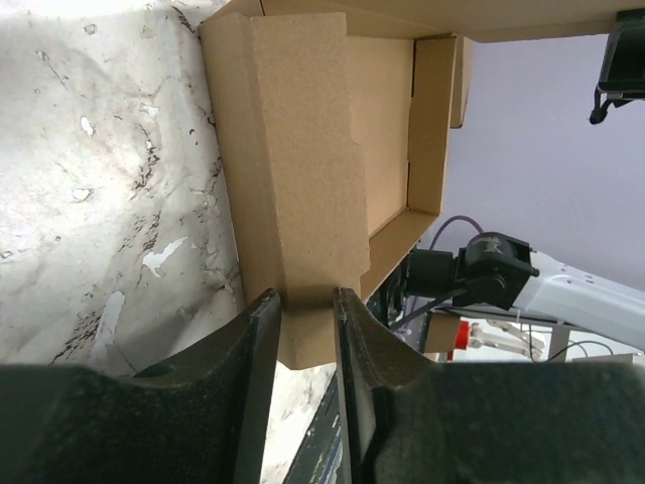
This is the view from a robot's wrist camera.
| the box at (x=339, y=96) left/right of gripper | Right. |
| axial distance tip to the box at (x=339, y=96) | 39 millimeters. |
